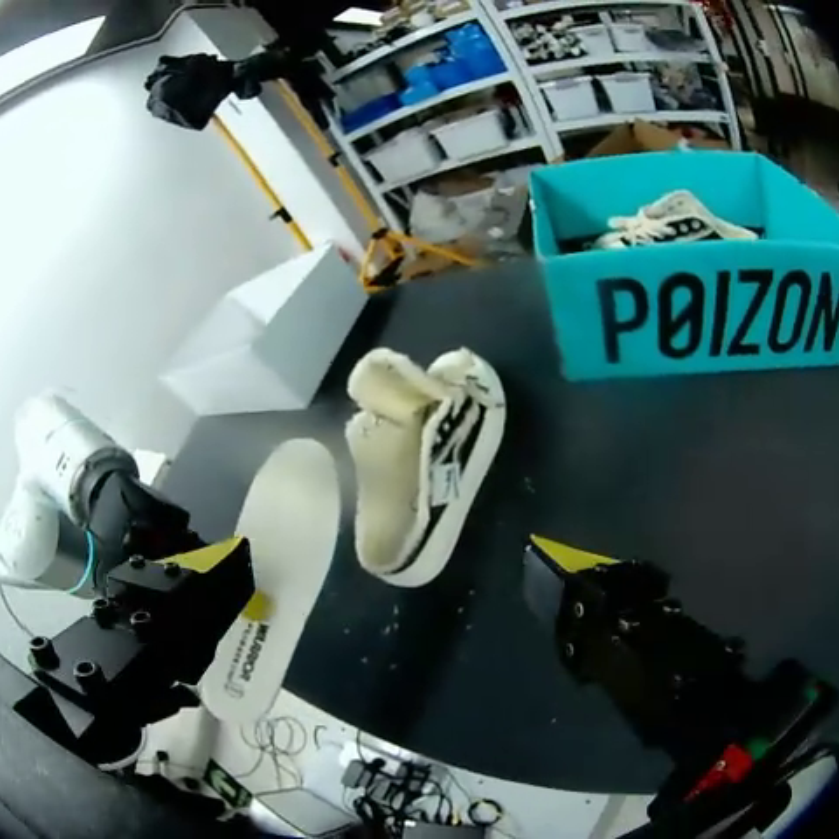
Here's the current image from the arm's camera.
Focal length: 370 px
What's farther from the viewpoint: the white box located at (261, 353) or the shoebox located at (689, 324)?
The white box
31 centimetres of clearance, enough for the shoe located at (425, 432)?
Yes
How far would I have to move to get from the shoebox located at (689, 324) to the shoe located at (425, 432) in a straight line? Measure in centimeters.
27.1 centimetres
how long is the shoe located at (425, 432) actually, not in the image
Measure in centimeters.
19.1 centimetres
